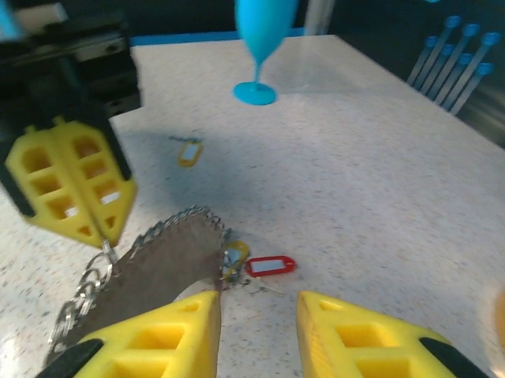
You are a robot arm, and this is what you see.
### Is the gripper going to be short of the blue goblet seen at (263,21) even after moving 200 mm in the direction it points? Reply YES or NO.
YES

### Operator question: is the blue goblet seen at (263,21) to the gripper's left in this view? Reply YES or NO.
NO

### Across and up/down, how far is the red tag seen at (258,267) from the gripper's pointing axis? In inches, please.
0.1 in right / 4.7 in down

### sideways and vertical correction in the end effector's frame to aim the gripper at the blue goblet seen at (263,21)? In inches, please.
0.4 in right / 3.7 in up

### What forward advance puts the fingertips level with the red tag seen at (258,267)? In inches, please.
About 6.4 in

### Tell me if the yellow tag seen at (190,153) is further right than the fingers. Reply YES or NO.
NO

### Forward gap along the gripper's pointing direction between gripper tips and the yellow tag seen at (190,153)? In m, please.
About 0.306 m

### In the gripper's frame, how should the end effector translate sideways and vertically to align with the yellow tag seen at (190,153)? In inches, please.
3.3 in left / 2.2 in down

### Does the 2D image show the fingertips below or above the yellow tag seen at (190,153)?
Below

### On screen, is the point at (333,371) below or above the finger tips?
Below

